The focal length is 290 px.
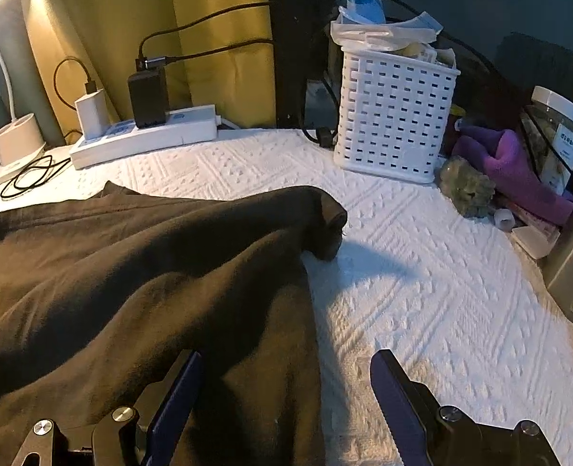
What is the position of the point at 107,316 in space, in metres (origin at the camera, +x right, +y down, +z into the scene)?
(-0.093, 0.040, 0.127)

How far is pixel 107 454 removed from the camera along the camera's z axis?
4.7 cm

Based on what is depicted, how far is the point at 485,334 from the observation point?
0.136 metres

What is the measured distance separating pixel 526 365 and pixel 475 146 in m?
0.215

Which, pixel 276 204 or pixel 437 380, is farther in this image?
pixel 276 204

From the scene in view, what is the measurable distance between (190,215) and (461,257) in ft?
0.592

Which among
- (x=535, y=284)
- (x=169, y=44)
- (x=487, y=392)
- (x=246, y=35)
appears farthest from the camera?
(x=169, y=44)

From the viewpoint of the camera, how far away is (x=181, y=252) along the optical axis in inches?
5.92

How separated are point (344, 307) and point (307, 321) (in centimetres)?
2.8

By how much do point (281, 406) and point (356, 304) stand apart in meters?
0.071

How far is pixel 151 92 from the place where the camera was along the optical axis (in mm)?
279

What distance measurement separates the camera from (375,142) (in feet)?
0.797

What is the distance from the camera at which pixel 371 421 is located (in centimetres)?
10.5

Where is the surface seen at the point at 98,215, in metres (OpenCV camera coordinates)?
(-0.143, -0.018, 0.192)

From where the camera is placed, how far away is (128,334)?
11.6cm

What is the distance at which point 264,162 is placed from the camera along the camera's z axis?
0.278m

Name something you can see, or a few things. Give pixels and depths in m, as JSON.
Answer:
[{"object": "bench", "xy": [423, 296], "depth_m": 0.158}, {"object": "dark olive-brown garment", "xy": [108, 287], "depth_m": 0.133}]

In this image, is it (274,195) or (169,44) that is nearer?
(274,195)
